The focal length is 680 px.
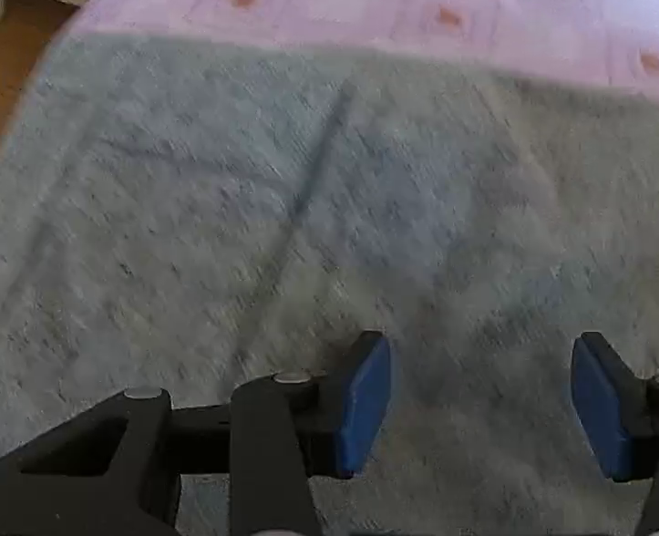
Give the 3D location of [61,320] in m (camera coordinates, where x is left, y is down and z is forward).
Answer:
(0.064, 0.013, 0.152)

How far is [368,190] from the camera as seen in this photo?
0.164 metres

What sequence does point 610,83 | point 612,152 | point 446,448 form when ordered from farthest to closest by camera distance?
1. point 610,83
2. point 612,152
3. point 446,448

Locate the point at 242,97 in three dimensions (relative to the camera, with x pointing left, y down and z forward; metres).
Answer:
(0.024, -0.045, 0.179)

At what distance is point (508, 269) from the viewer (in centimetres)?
15.9

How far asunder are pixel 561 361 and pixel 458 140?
0.204 feet

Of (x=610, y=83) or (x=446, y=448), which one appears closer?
(x=446, y=448)

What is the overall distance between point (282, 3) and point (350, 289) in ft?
0.464

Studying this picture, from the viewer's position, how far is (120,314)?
0.152 metres

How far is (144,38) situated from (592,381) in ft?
0.527

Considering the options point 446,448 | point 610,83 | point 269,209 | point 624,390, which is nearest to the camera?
point 624,390

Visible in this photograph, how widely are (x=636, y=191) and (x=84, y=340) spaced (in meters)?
0.151

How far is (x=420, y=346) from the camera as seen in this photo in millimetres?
151

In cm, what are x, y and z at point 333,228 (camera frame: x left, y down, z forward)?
(-0.1, -0.9, 16.1)

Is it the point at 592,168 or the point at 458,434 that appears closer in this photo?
the point at 458,434

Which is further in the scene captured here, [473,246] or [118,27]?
[118,27]

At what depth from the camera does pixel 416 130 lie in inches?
6.74

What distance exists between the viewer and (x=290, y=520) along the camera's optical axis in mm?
70

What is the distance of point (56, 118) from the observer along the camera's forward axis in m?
0.186

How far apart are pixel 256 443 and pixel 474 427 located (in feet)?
0.233

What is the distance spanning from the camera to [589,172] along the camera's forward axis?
0.180m

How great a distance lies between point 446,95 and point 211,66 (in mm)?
67

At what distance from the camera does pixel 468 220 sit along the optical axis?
163mm
